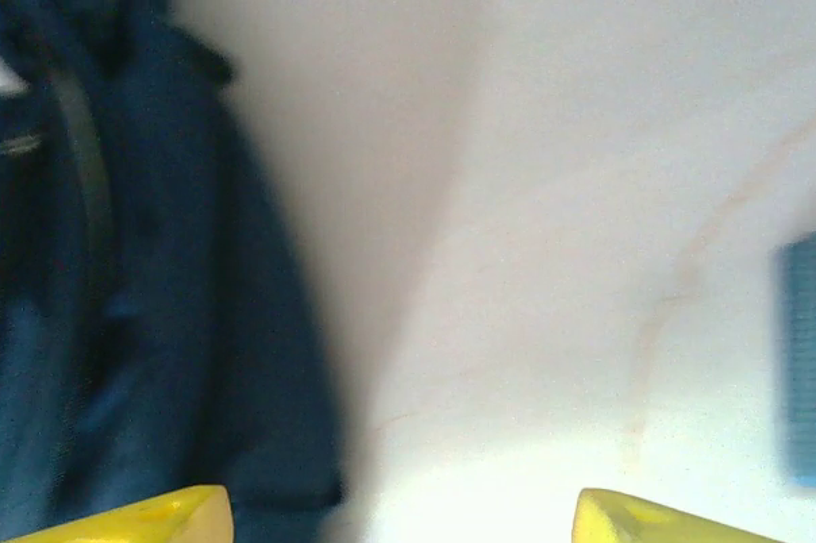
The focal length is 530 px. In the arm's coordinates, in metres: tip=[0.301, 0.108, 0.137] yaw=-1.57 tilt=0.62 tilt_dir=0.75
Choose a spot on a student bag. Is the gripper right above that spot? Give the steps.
Student bag: at (103, 299)
Going straight down, the gripper lands at: (542, 406)
Offset right in the picture: about -0.141 m
Offset up in the picture: about 0.039 m
Picture right, in the arm's axes = (cos(yaw), sin(yaw)) = (cos(-1.57), sin(-1.57)) = (0.001, -1.000)
Picture up, in the arm's axes = (-sin(yaw), cos(yaw)) = (1.000, 0.001)
Move = offset right * picture right + offset up * picture up = -0.141 * (0.001, -1.000) + 0.039 * (1.000, 0.001) = (0.039, 0.141) m
New position = tip + move = (0.301, 0.108) + (0.039, 0.141) = (0.340, 0.249) m
Length of the move = sqrt(0.039^2 + 0.141^2) = 0.146 m
Lined up (within 0.02 m)? 0.146 >= 0.02, so no
